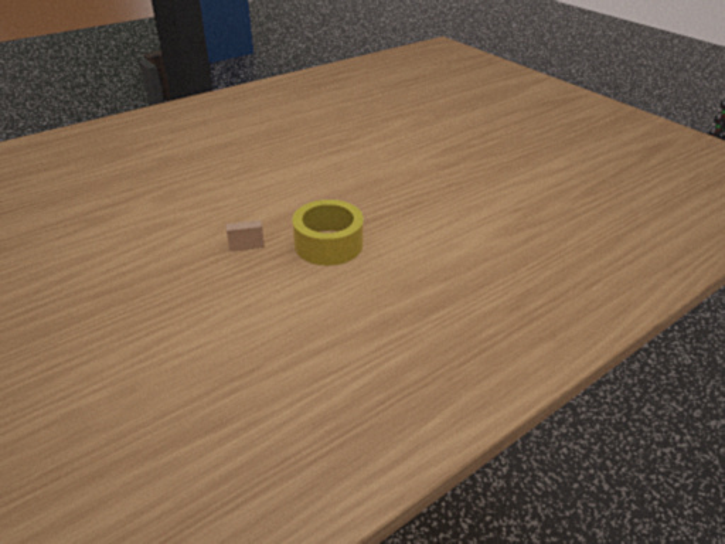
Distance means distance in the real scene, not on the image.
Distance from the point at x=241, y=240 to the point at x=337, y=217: 149 mm
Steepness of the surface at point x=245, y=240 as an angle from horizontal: 90 deg
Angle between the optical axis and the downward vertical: 51 deg
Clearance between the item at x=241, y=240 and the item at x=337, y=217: 44 mm
